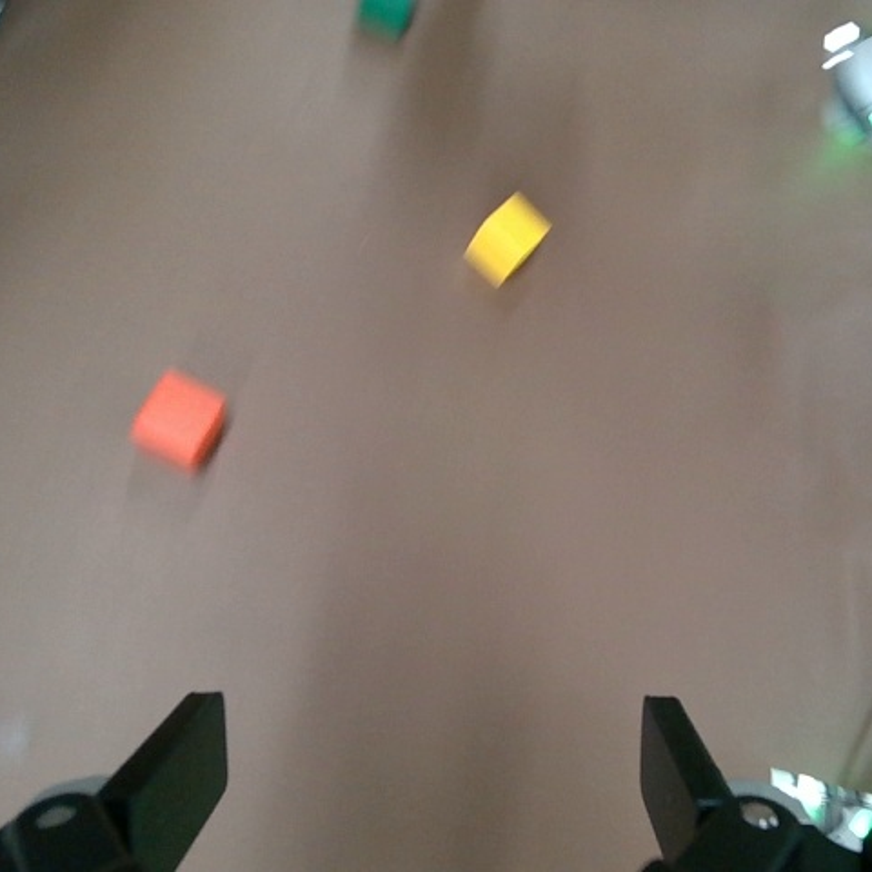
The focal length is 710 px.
For my lab report, what is the width of the orange block?
A) 18.6 centimeters
B) 10.3 centimeters
C) 5.7 centimeters
C)
Work out how far the orange block is from the camera's viewpoint.
A) 13.6 centimeters
B) 33.7 centimeters
C) 21.4 centimeters
D) 53.0 centimeters
D)
